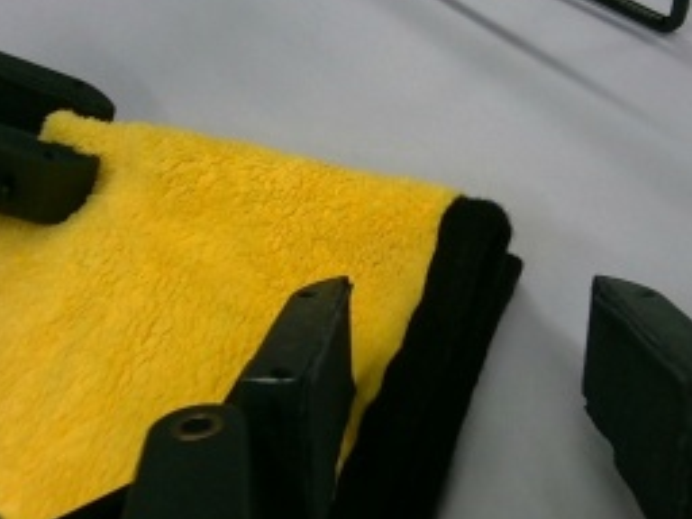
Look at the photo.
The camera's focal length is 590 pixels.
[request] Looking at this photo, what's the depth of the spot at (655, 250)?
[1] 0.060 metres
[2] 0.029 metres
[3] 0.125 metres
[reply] [3]
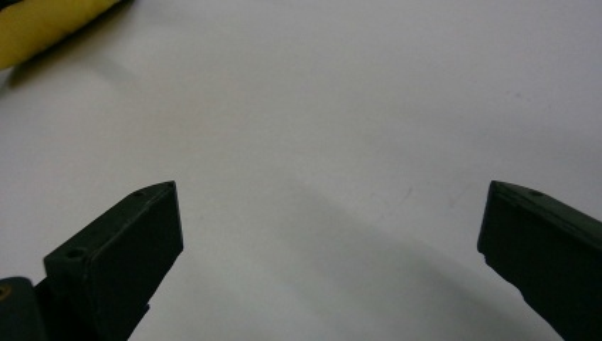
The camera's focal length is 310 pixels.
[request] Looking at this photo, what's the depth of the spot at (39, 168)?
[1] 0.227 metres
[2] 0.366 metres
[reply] [1]
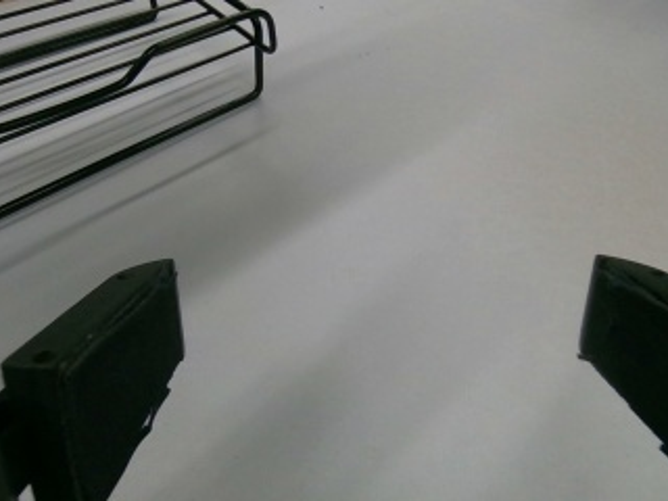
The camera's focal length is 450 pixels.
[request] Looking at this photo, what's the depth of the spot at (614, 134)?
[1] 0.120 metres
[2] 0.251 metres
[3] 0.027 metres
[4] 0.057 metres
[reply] [2]
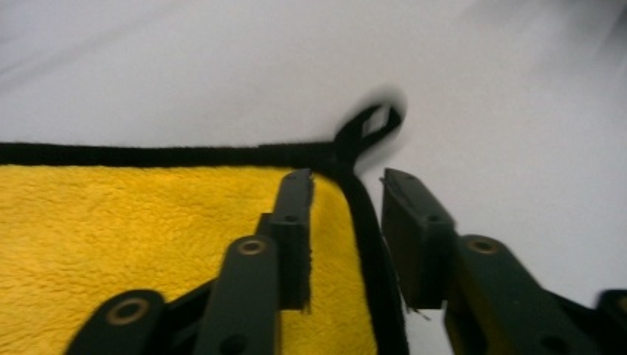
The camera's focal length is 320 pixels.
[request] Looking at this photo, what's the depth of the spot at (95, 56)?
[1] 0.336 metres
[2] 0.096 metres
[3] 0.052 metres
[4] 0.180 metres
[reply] [4]
